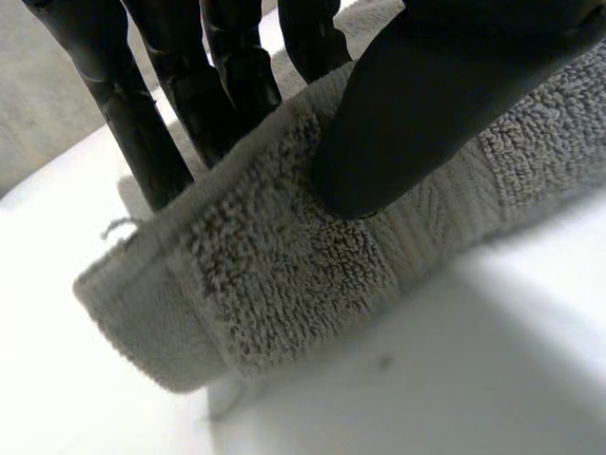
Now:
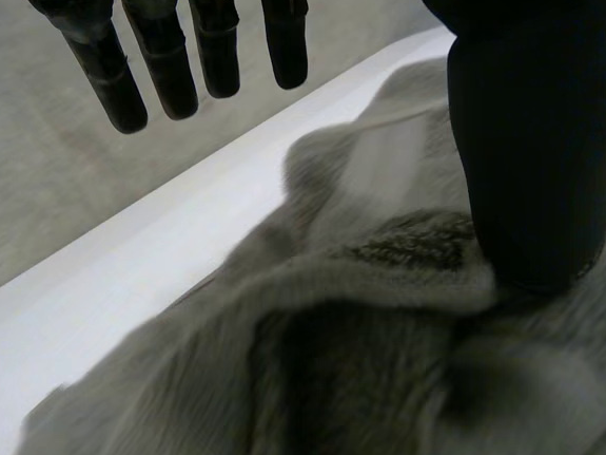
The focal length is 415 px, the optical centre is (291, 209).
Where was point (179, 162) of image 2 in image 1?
out of view
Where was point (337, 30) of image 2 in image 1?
out of view
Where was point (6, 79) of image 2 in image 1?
out of view
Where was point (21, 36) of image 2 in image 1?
out of view
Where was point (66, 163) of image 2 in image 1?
out of view
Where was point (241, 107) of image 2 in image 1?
out of view
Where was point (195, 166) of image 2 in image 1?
out of view
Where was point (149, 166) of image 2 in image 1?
out of view
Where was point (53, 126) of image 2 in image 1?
out of view
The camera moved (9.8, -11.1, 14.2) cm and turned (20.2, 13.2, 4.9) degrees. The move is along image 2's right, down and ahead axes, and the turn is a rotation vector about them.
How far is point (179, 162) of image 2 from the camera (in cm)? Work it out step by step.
In image 1: out of view, so can't triangulate
Depth by eye ≈ 61.3 cm
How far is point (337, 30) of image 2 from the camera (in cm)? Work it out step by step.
In image 1: out of view, so can't triangulate
Depth by eye ≈ 75.9 cm
